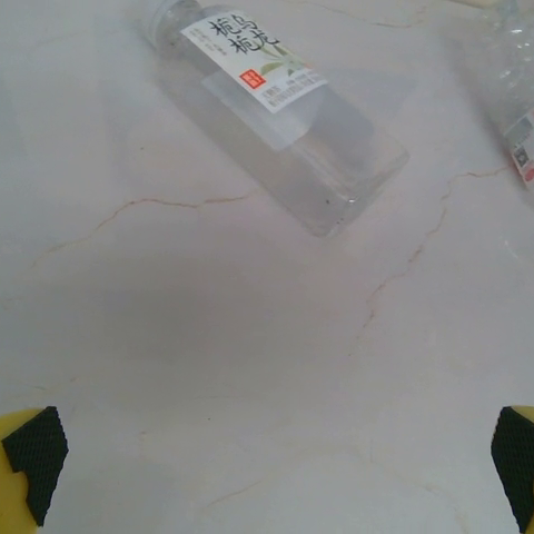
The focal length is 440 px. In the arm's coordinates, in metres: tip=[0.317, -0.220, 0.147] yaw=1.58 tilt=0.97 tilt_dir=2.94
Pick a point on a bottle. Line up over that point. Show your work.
Bottle: pixel (254, 97)
Spot straight below the gripper: (198, 466)
Offset right in the picture ≈ 0.012 m
Offset up in the picture ≈ 0.189 m
Picture right, in the arm's axes = (cos(yaw), sin(yaw)) = (cos(1.58), sin(1.58)) = (-0.009, 1.000)
Picture up, in the arm's axes = (-sin(yaw), cos(yaw)) = (-1.000, -0.009)
Move = offset right * picture right + offset up * picture up = 0.012 * (-0.009, 1.000) + 0.189 * (-1.000, -0.009) = (-0.189, 0.010) m
Target = tip + move = (0.317, -0.220) + (-0.189, 0.010) = (0.128, -0.210) m
Distance to move = sqrt((-0.189)^2 + 0.010^2) = 0.189 m
Lined up already (within 0.02 m)? 0.189 >= 0.02, so no
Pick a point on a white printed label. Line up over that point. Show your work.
White printed label: pixel (251, 56)
Spot straight below the gripper: (198, 466)
Offset right in the picture ≈ 0.010 m
Offset up in the picture ≈ 0.222 m
Picture right, in the arm's axes = (cos(yaw), sin(yaw)) = (cos(1.58), sin(1.58)) = (-0.009, 1.000)
Picture up, in the arm's axes = (-sin(yaw), cos(yaw)) = (-1.000, -0.009)
Move = offset right * picture right + offset up * picture up = 0.010 * (-0.009, 1.000) + 0.222 * (-1.000, -0.009) = (-0.222, 0.008) m
Target = tip + move = (0.317, -0.220) + (-0.222, 0.008) = (0.095, -0.212) m
Distance to move = sqrt((-0.222)^2 + 0.008^2) = 0.222 m
Lined up already (within 0.02 m)? 0.222 >= 0.02, so no
